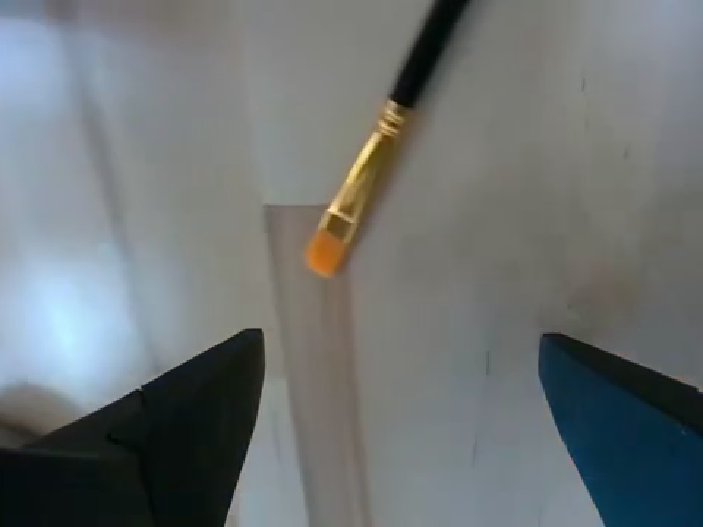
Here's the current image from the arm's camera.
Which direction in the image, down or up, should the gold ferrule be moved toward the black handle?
up
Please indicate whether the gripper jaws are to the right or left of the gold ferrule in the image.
right
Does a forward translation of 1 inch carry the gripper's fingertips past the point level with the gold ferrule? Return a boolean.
true
